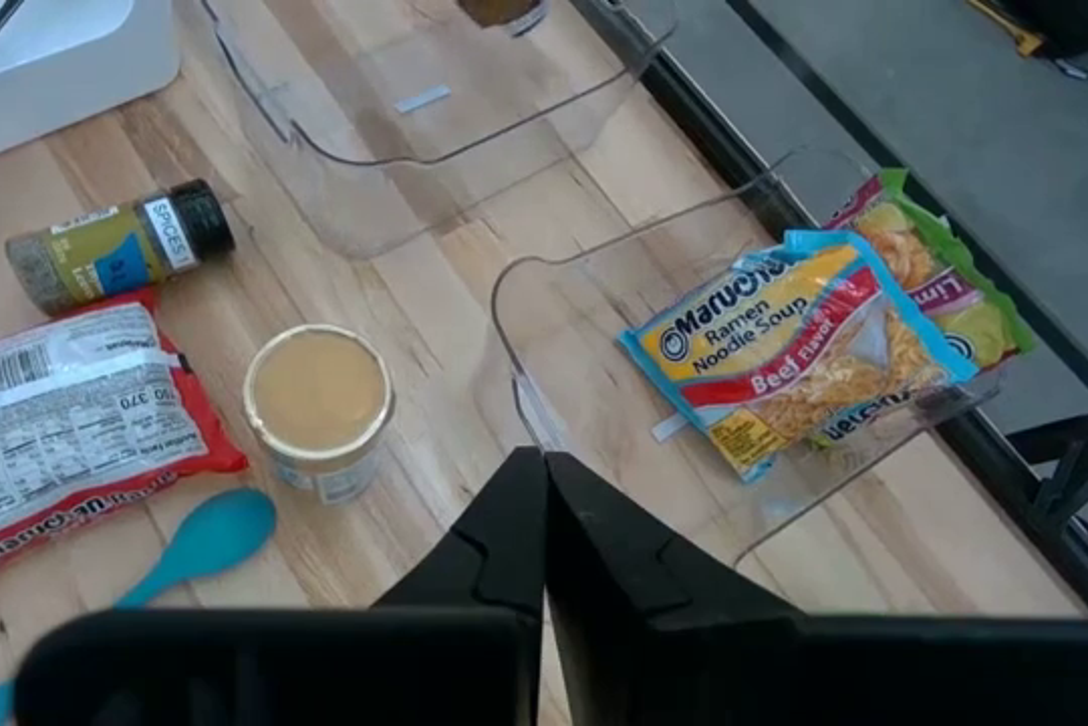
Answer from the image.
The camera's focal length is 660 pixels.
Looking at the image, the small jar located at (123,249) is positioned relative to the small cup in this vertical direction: up.
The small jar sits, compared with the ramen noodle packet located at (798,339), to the left in the photo.
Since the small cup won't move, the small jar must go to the right in the image to meet it.
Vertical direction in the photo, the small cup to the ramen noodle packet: up.
